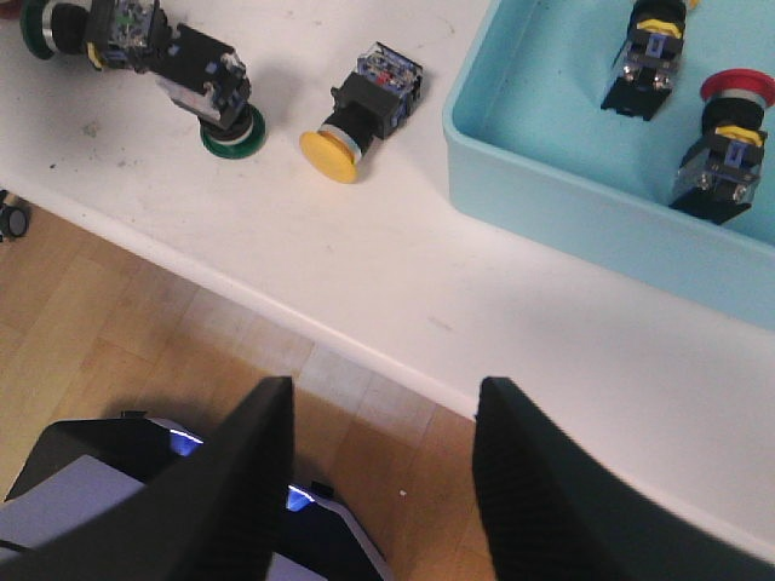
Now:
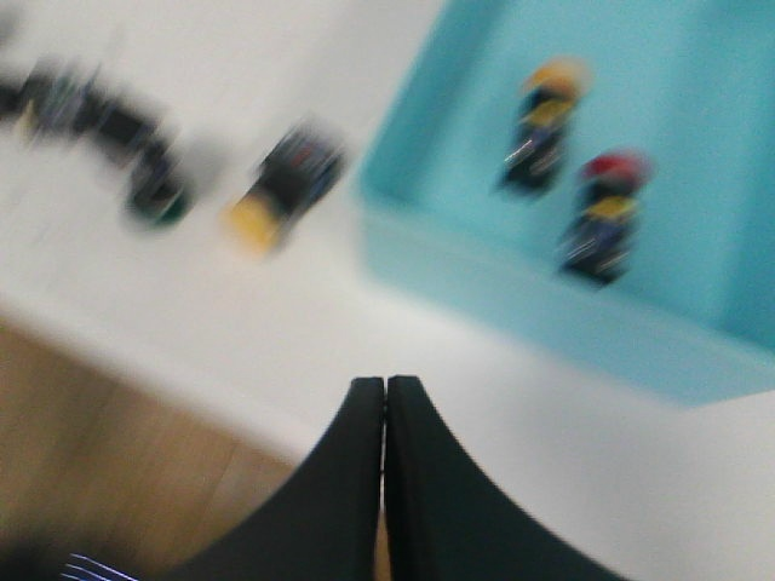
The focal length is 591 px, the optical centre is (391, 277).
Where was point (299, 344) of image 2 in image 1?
[390, 272]
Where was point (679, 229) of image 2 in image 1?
out of view
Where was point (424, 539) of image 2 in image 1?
on the gripper
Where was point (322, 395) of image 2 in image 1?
[414, 325]
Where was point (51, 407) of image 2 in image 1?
[142, 308]
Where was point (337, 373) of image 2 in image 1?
[429, 303]
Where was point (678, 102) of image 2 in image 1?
out of view
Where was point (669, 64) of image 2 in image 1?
out of view
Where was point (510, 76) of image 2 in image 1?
out of view
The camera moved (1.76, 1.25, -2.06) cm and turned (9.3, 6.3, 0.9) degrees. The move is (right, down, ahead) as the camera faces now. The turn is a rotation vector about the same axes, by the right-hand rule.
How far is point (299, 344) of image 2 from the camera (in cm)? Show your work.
In image 1: (390, 272)
Lens distortion: small
Corrected for the turn = (390, 272) rotated by (-9.3, -6.3, -0.9) degrees = (325, 370)
Disparity in x = 325 - 299 = 26 px
Pixels from centre = 325 - 391 = -66 px
Depth = (focal length · move right - pixels from centre · move ahead) / disparity = (591 · 1.76 - (-66) · (-2.06)) / 26 = (1040.16 - 135.96) / 26 = 904.2 / 26 = 34.8 cm
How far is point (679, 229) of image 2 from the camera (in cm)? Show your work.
In image 1: out of view, so can't triangulate
Depth by eye ≈ 39.7 cm
